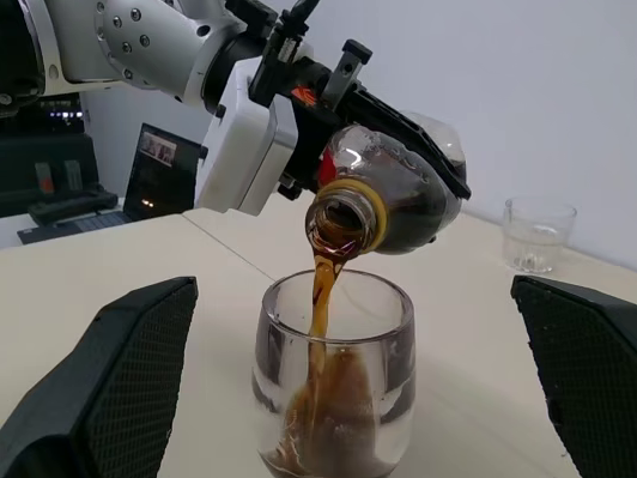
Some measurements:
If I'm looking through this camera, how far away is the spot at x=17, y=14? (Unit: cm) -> Close to 21.7cm.
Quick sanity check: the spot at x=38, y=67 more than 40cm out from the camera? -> nope
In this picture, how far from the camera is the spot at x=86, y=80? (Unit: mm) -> 248mm, roughly.
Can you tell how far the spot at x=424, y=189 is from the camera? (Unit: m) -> Looks like 0.176m.
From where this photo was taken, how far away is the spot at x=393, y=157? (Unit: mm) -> Depth: 175mm.
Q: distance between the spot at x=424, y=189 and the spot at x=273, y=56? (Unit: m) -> Looks like 0.075m.
